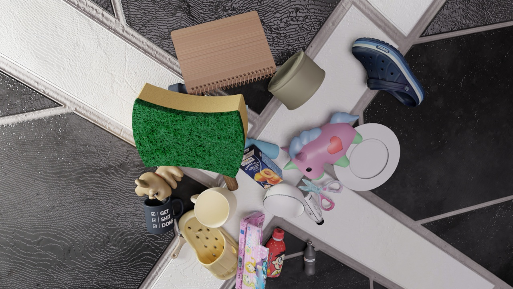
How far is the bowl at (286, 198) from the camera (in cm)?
101.0
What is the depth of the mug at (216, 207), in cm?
96.9
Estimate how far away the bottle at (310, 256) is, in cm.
111.6
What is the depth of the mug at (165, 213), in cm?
96.9
